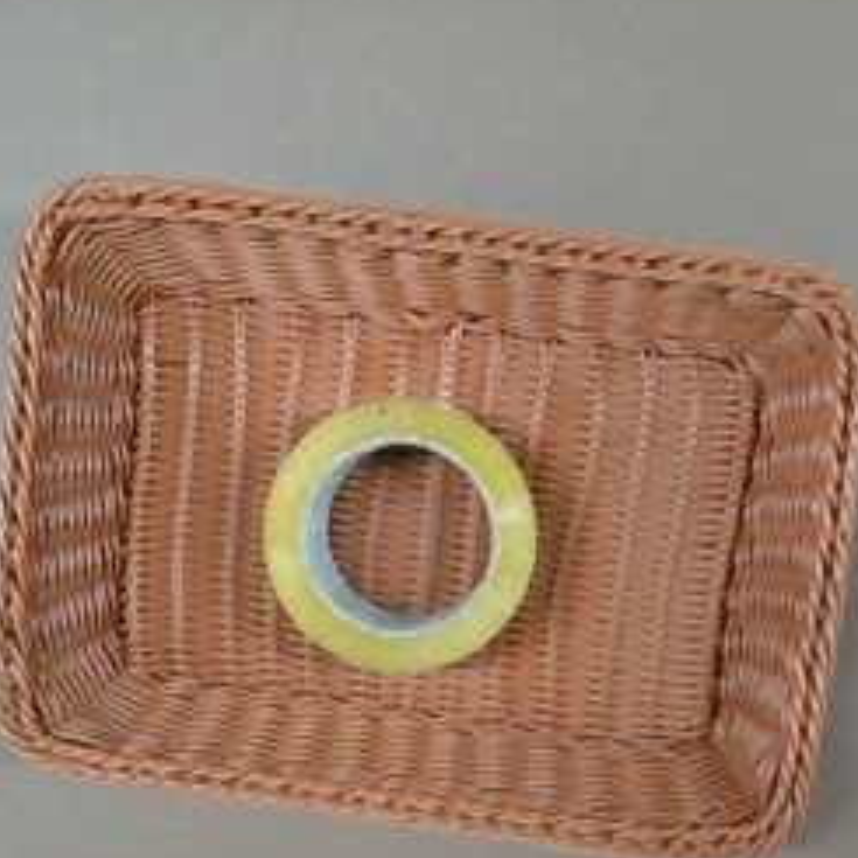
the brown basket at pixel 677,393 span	34.5 cm
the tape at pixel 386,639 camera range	57.8 cm
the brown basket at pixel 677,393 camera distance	59.6 cm
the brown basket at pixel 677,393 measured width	24.2 cm
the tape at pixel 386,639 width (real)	11.3 cm
